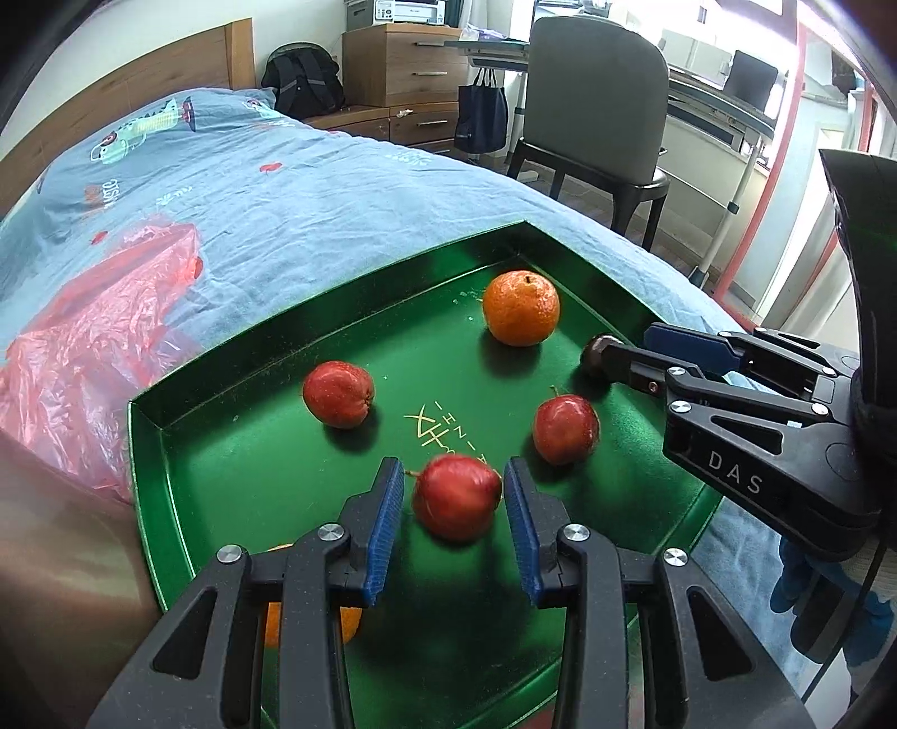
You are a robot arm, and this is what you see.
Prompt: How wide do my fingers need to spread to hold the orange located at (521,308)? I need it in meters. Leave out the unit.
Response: 0.045

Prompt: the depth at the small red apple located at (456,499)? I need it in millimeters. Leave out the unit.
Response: 119

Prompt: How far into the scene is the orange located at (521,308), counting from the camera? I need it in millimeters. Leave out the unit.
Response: 179

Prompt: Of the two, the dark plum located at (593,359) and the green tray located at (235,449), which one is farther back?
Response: dark plum

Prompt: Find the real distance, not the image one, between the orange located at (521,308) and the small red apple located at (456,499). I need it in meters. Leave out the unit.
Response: 0.107

